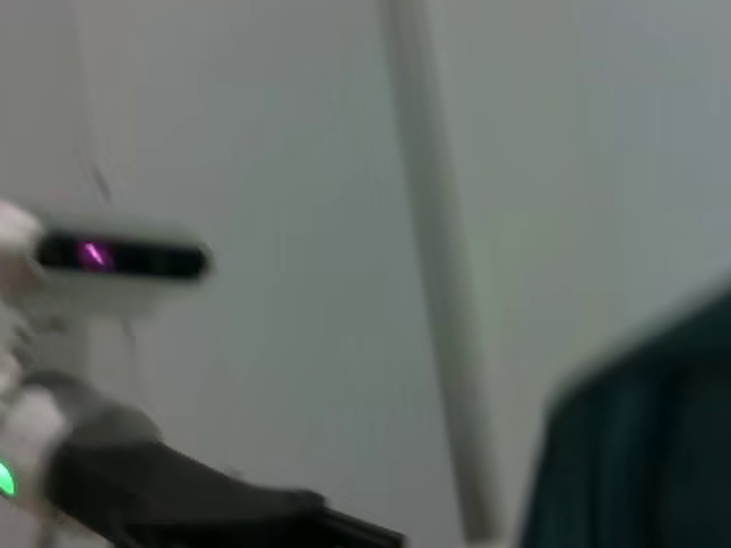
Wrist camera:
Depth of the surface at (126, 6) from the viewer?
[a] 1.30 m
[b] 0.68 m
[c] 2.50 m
a
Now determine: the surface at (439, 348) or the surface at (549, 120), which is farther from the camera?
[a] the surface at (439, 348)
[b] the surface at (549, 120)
a
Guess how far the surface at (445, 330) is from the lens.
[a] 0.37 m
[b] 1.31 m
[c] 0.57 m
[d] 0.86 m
b
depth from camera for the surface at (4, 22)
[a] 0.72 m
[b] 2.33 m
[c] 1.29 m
c
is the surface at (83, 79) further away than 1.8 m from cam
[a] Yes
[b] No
b
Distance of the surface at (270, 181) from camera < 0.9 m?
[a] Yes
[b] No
b
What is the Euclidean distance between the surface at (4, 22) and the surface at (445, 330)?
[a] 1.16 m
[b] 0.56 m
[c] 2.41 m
b
